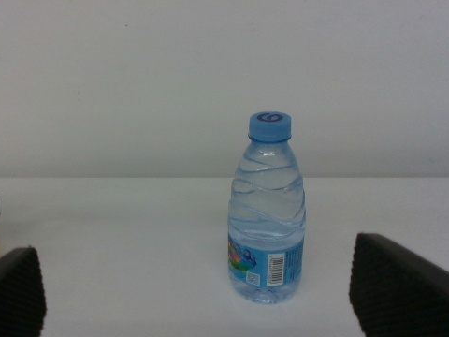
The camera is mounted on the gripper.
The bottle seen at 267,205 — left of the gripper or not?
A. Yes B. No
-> B
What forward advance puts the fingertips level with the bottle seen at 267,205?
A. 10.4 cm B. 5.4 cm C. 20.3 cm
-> C
